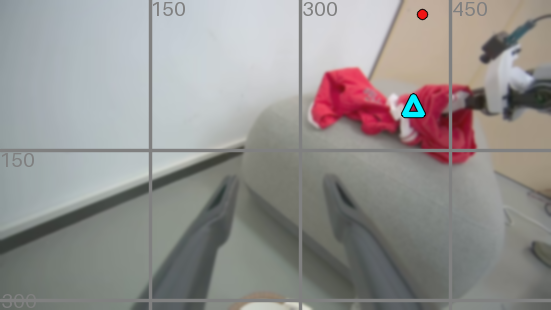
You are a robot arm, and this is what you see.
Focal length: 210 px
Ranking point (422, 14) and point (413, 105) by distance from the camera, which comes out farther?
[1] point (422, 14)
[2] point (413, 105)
1
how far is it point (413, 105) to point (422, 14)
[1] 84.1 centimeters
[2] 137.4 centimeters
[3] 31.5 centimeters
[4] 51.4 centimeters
2
